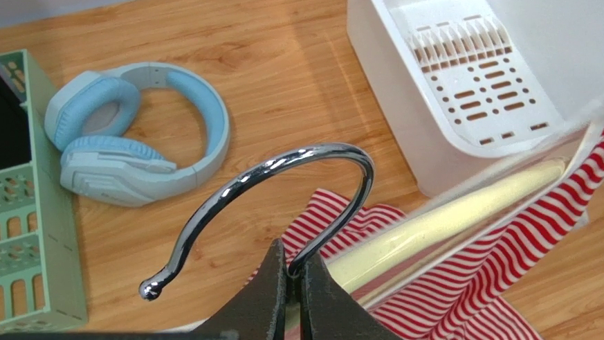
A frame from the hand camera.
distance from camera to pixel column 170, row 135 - 0.601 m
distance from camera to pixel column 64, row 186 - 0.504 m
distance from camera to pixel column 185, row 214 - 0.551 m
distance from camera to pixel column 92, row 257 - 0.523 m
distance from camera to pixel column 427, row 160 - 0.495 m
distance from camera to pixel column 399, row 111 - 0.535 m
